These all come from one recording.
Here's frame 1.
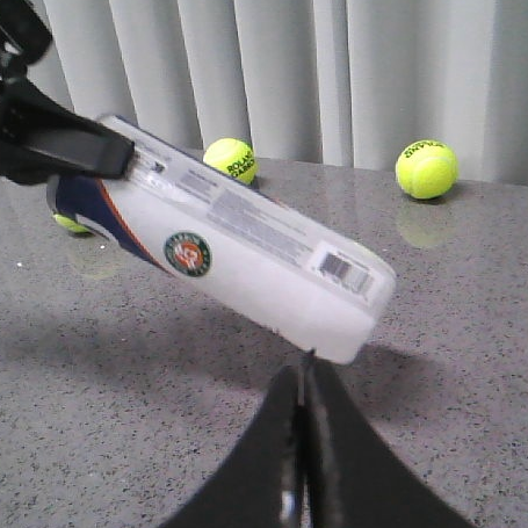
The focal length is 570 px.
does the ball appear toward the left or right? right
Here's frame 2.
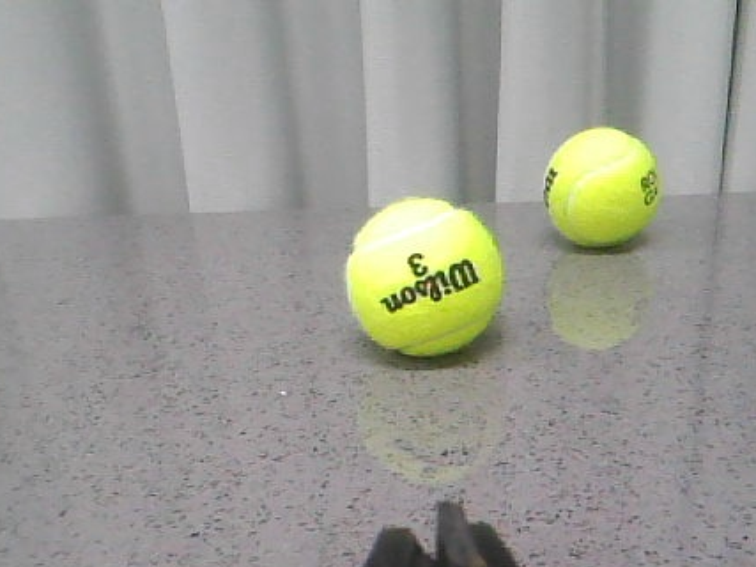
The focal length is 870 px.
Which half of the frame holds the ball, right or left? right
